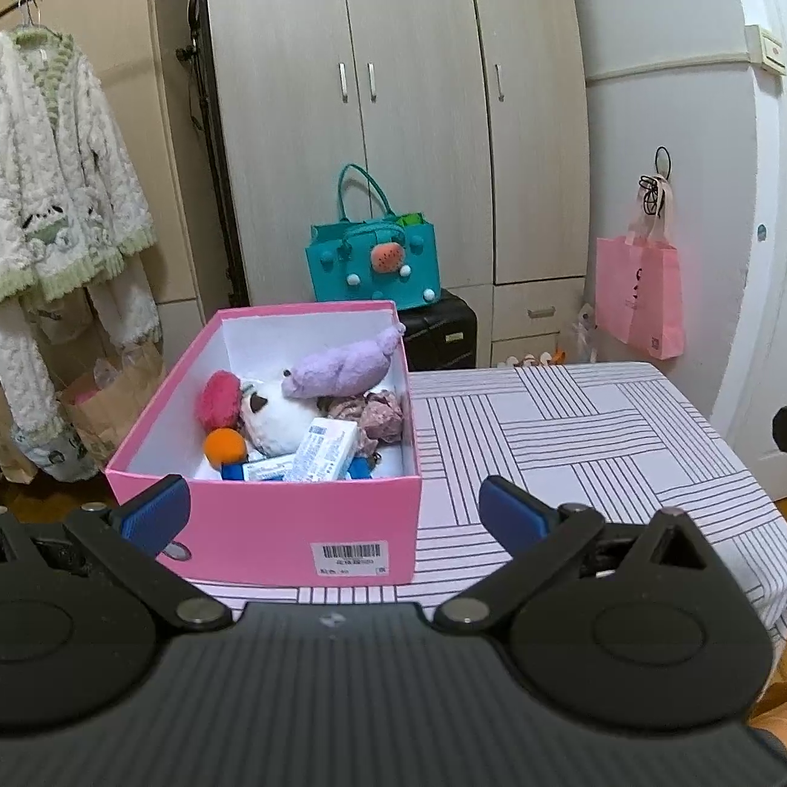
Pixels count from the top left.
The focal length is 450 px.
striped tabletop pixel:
566,436
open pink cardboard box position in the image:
263,533
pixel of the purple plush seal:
345,368
